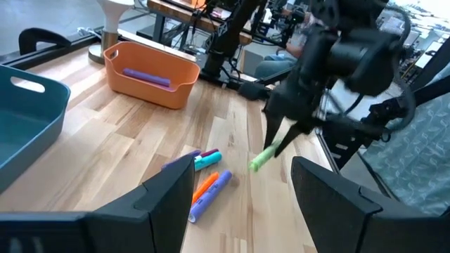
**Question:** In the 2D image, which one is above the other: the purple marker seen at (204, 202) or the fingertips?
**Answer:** the fingertips

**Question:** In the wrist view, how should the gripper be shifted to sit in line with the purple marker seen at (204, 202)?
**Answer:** 44 millimeters to the left and 168 millimeters down

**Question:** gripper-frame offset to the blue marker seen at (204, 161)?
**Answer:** 51 millimeters to the left, 142 millimeters down and 271 millimeters forward

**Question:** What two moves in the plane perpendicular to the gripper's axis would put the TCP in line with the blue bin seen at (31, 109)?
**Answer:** 324 millimeters to the left and 39 millimeters down

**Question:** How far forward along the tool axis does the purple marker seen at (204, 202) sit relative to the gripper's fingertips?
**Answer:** ~190 millimeters

